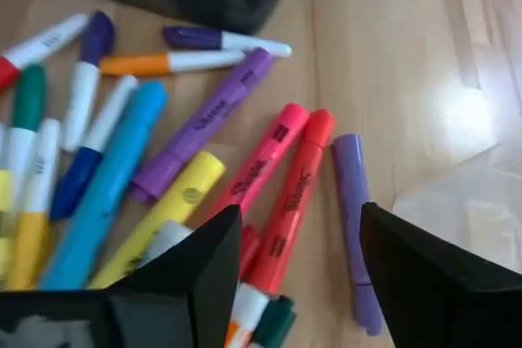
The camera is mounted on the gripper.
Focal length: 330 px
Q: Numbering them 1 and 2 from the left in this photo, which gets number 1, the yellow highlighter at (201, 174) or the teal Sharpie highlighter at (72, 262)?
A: the teal Sharpie highlighter
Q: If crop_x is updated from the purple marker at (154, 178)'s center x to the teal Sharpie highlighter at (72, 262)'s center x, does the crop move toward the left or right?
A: left
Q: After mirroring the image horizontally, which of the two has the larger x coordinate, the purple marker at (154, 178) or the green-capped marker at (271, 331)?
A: the purple marker
